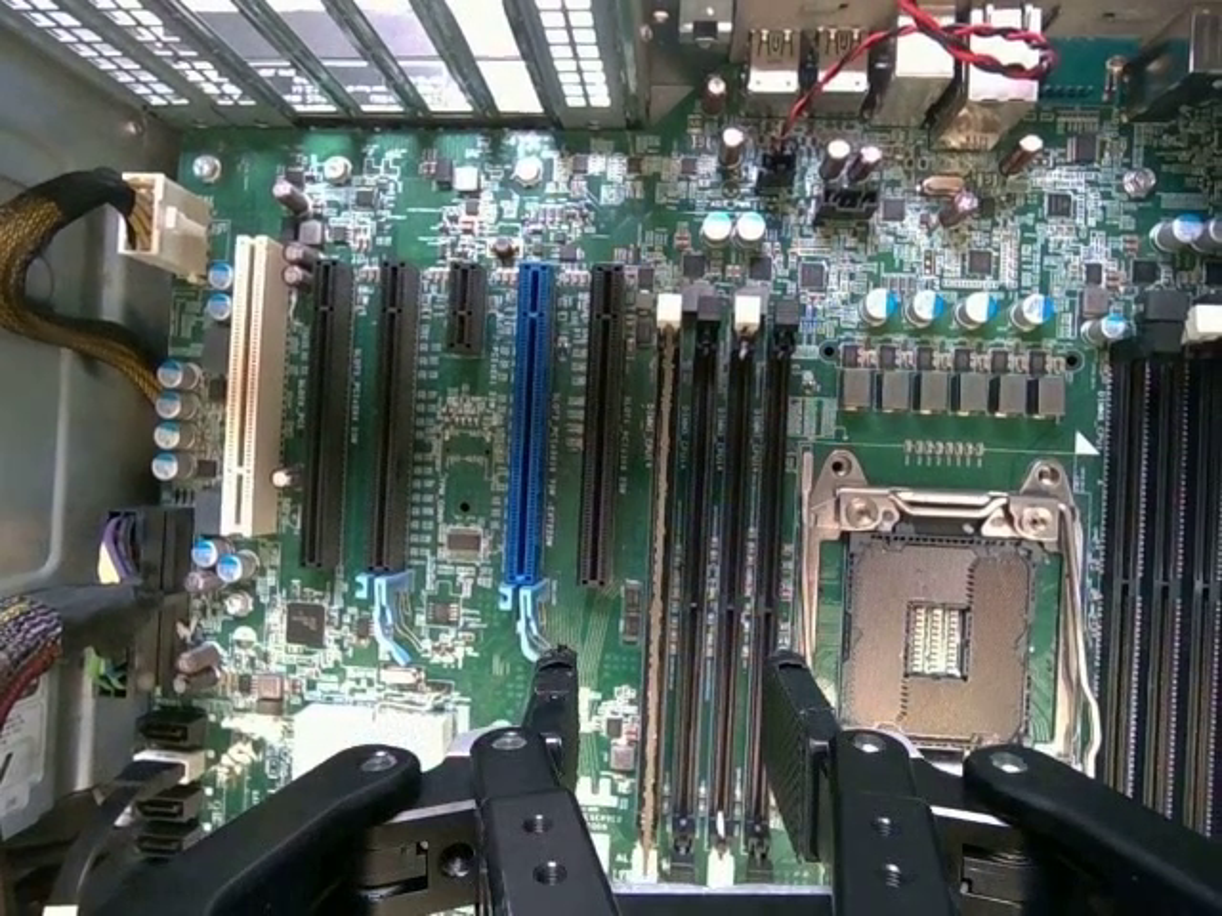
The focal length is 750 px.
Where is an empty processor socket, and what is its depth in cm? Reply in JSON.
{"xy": [940, 619], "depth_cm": 20.6}
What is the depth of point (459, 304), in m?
0.213
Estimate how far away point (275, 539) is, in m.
0.225
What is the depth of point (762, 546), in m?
0.210
